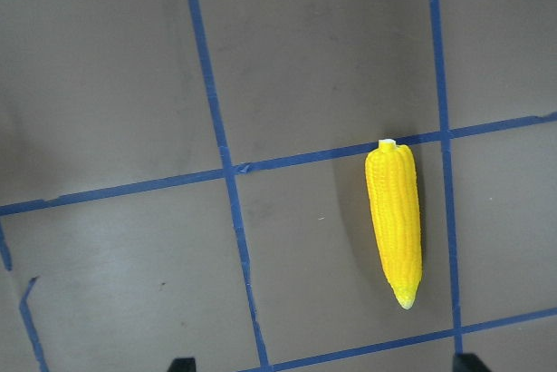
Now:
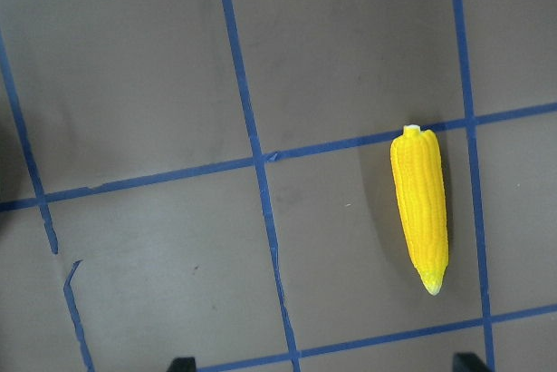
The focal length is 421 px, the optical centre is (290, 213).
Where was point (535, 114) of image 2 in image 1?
[510, 128]
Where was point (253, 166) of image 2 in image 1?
[223, 178]
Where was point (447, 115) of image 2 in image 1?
[422, 128]
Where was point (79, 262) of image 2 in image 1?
[35, 279]
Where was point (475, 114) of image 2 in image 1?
[450, 127]
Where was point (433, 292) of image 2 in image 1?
[406, 306]
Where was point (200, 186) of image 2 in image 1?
[166, 199]
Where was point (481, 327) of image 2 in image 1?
[451, 338]
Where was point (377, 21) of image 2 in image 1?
[353, 29]
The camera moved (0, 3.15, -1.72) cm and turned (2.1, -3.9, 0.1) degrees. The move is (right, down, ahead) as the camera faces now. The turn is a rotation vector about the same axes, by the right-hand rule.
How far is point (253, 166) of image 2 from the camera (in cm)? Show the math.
Match in image 1: (223, 178)
Lens distortion: small
Without the rotation = (223, 178) rotated by (-2.1, 3.9, -0.1) degrees = (252, 194)
Disparity in y = 194 − 166 = 28 px
Pixels from centre = 194 − 213 = -19 px
Depth = (focal length × move down − pixels from centre × move ahead) / disparity = (421 × 3.15 − (-19) × (-1.72)) / 28 = (1326.15 − 32.68) / 28 = 1293.47 / 28 = 46.2 cm
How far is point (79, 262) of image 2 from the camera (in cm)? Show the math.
Match in image 1: (35, 279)
Lens distortion: small
Without the rotation = (35, 279) rotated by (-2.1, 3.9, -0.1) degrees = (71, 293)
Disparity in y = 293 − 262 = 31 px
Pixels from centre = 293 − 213 = 80 px
Depth = (focal length × move down − pixels from centre × move ahead) / disparity = (421 × 3.15 − 80 × (-1.72)) / 31 = (1326.15 − (-137.6)) / 31 = 1463.75 / 31 = 47.2 cm
